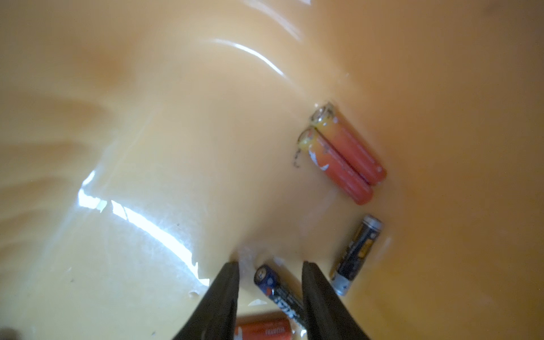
[INFO] tool tip to the orange battery seen at (329, 122) (centimetres): 7.4
